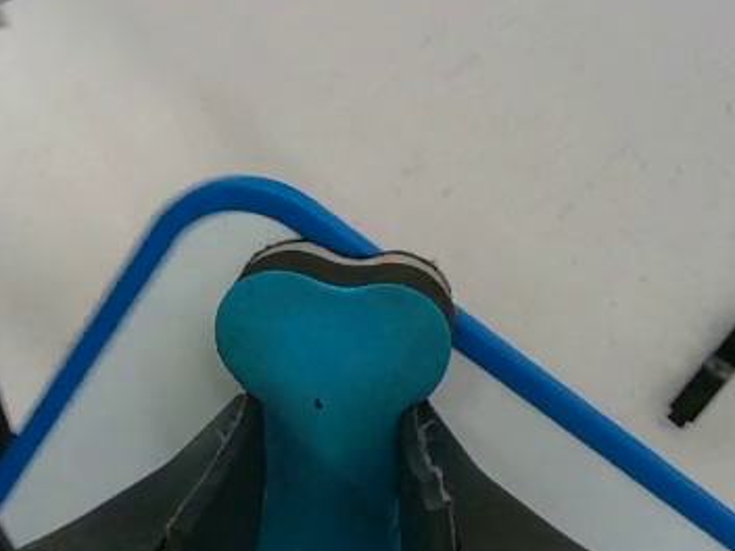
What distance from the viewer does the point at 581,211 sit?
1.432 feet

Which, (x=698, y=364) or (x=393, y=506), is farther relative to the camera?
(x=698, y=364)

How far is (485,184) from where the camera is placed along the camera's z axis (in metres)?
0.452

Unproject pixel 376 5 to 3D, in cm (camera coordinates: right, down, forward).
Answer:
(0.6, -17.2, 53.2)

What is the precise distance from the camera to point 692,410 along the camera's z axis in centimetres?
35.3

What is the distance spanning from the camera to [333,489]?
137mm

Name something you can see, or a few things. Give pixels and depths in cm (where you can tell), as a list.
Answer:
- wire stand [725, 362]
- eraser [328, 362]: 13.0 cm

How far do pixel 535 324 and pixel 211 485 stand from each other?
1.057 ft

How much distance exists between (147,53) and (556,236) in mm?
287

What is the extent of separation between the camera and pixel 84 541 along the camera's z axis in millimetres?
83

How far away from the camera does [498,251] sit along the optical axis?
42.9 cm

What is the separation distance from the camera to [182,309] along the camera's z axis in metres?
0.157

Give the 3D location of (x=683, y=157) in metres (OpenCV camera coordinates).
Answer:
(0.172, -0.064, 0.447)

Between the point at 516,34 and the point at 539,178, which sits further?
the point at 516,34

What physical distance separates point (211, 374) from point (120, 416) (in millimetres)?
23

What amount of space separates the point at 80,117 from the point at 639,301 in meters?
0.346

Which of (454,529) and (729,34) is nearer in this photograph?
(454,529)

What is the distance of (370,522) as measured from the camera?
0.138m
